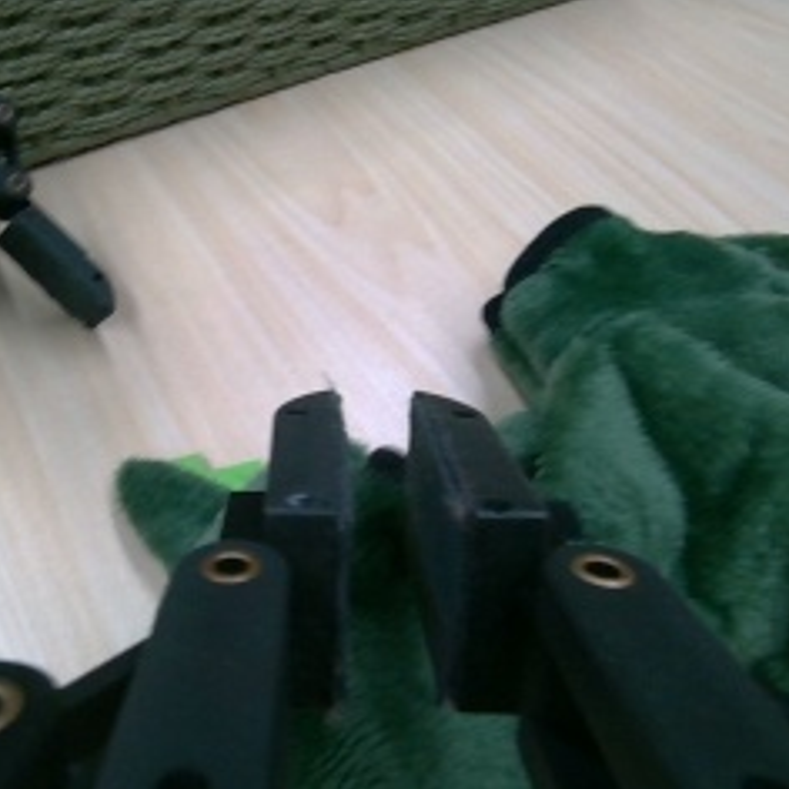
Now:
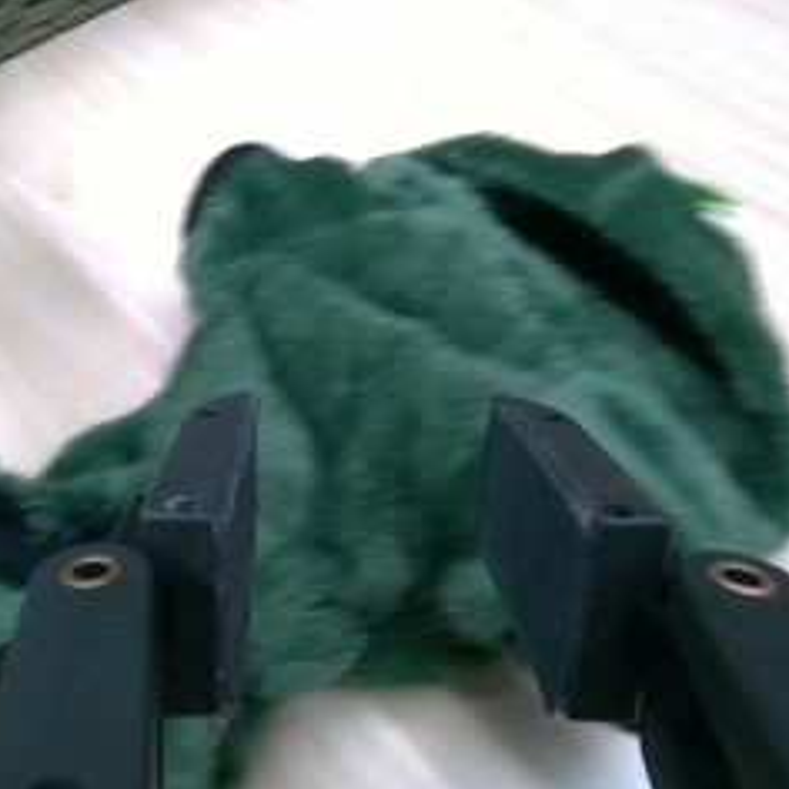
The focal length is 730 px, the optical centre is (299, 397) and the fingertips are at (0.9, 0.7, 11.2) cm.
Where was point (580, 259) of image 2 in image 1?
out of view
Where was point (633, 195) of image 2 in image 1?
out of view
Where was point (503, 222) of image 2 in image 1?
out of view
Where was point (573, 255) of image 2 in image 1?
out of view
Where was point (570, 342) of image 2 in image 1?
out of view
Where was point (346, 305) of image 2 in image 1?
[736, 374]
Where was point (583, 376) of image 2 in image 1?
out of view
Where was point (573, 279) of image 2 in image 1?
out of view
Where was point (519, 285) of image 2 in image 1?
out of view
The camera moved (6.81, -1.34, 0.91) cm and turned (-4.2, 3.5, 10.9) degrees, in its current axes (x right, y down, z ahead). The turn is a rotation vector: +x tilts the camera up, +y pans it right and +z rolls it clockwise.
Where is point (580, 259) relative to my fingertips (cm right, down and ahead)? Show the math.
In image 1: out of view, so can't triangulate
Depth by eye ~ 17.2 cm
Right of the camera = (x - centre x) * depth / focal length = (580 - 299) * 17.2 / 730 = 6.6 cm
Down from the camera = (y - centre y) * depth / focal length = (259 - 397) * 17.2 / 730 = -3.3 cm
Offset = (right, down, depth) - fingertips = (6.6, -3.3, 17.2) - (0.9, 0.7, 11.2) = (5.7, -4.0, 6.0) cm
Is that point where the fingertips would close? no
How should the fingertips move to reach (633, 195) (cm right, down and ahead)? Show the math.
In image 1: out of view, so can't triangulate
Depth by eye ~ 16.5 cm
Right of the camera = (x - centre x) * depth / focal length = (633 - 299) * 16.5 / 730 = 7.5 cm
Down from the camera = (y - centre y) * depth / focal length = (195 - 397) * 16.5 / 730 = -4.6 cm
Offset = (right, down, depth) - fingertips = (7.5, -4.6, 16.5) - (0.9, 0.7, 11.2) = (6.6, -5.3, 5.3) cm
Is that point where the fingertips would close? no
